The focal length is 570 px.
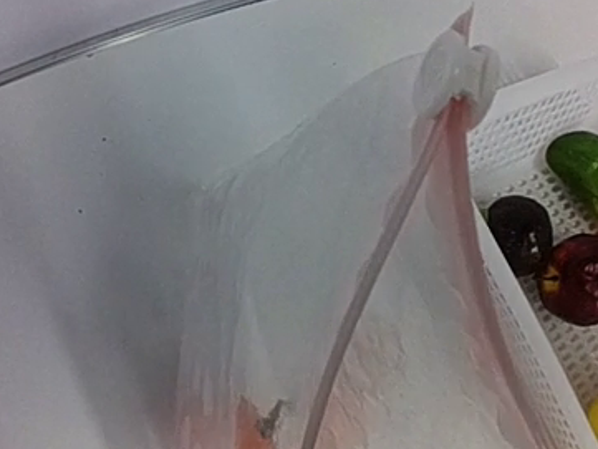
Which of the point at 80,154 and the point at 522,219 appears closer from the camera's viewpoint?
the point at 522,219

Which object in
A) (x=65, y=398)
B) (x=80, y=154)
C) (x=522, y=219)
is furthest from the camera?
(x=80, y=154)

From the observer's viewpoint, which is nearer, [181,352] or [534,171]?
[181,352]

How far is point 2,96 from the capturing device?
442mm

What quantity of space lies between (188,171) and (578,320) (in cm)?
33.0

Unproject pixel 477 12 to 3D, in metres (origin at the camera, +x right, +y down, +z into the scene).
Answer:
(0.193, -0.226, 0.555)

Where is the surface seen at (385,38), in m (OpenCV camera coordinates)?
(0.084, -0.179, 0.521)

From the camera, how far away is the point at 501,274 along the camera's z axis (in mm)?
344

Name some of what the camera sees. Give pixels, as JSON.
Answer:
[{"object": "zipper", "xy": [358, 302]}]

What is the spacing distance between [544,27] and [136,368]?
0.54 m

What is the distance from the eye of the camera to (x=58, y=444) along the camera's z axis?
14.13 inches

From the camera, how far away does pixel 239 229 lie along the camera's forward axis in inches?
17.80

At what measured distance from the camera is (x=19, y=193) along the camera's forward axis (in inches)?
16.38

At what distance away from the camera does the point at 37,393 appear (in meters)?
0.37

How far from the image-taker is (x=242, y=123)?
466mm

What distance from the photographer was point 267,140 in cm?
46.3

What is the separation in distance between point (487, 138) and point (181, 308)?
273mm

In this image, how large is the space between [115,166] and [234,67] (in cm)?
13.9
